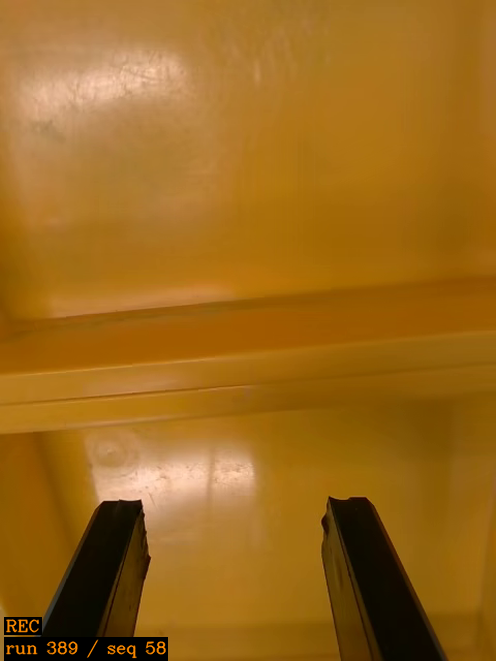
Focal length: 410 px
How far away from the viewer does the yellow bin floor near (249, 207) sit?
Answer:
215 millimeters
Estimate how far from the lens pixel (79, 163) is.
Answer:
210 millimeters
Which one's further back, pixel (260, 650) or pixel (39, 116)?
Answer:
Pixel (260, 650)
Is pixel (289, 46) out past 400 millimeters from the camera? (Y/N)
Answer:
N
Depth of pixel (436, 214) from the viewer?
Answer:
213 millimeters
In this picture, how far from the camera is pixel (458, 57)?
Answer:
190 millimeters
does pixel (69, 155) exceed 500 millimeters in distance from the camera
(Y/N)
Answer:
N
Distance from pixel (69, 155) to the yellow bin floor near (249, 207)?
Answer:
97 millimeters
